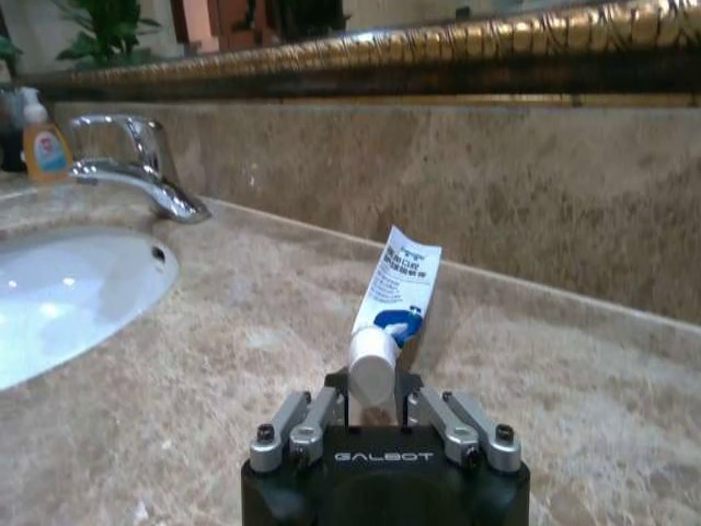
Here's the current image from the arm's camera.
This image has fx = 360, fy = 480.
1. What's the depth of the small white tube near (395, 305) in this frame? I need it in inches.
Approx. 10.9 inches
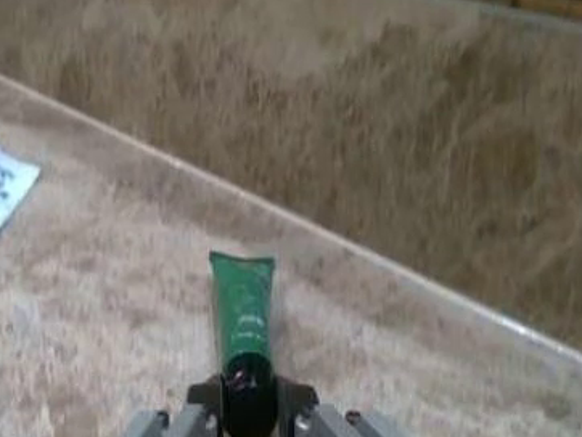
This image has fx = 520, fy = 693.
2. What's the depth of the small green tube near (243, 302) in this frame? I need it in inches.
Approx. 10.0 inches
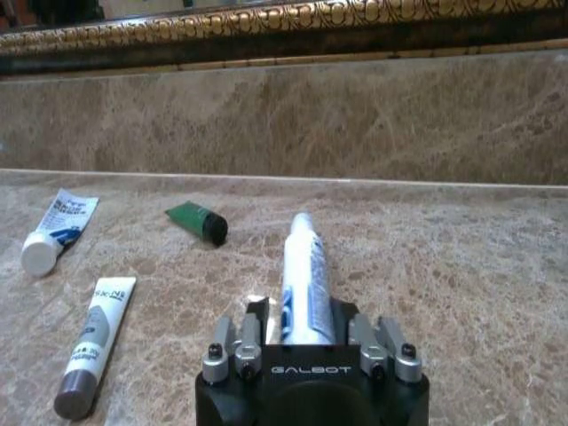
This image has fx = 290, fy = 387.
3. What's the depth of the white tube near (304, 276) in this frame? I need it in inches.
Approx. 8.6 inches
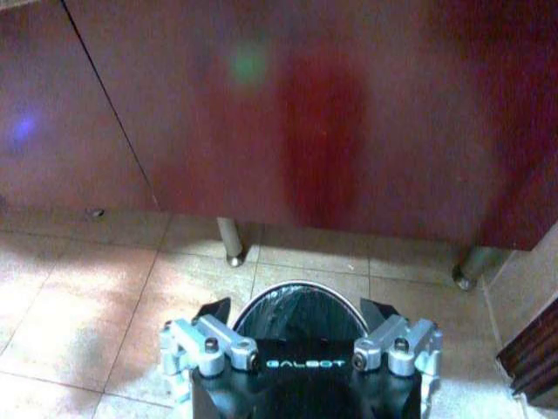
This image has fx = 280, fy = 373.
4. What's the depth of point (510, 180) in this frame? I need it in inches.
Approx. 18.1 inches
